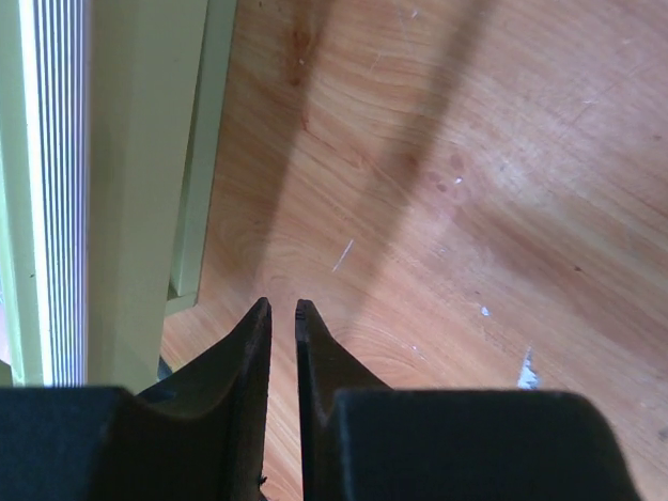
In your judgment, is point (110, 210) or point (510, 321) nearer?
point (110, 210)

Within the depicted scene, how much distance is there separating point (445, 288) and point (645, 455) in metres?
0.084

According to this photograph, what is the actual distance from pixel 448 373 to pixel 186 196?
0.574ft

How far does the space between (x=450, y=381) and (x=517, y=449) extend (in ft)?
0.581

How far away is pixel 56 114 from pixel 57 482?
89 millimetres

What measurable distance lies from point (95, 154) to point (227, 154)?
154 millimetres

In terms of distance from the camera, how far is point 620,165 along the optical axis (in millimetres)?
141

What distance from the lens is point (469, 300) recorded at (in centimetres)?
18.4

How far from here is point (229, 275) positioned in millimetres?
289

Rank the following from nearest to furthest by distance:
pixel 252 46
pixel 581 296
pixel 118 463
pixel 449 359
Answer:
1. pixel 118 463
2. pixel 581 296
3. pixel 449 359
4. pixel 252 46

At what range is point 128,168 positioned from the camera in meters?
0.121

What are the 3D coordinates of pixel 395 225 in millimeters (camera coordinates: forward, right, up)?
(198, 26, 10)

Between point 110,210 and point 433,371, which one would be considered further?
point 433,371

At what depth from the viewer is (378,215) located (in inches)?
7.96

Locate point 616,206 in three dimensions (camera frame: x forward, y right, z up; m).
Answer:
(0.144, 0.085, 0.013)

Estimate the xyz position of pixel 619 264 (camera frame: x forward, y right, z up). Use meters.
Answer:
(0.148, 0.088, -0.004)

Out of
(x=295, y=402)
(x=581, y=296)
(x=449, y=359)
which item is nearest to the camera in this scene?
(x=581, y=296)

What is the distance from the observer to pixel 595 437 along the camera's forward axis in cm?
3.3

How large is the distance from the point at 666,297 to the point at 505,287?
4.8 centimetres

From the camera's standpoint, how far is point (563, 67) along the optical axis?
0.472 ft

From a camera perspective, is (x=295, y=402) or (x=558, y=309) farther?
(x=295, y=402)

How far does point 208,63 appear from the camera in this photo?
231 mm

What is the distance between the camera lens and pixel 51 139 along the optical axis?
96mm
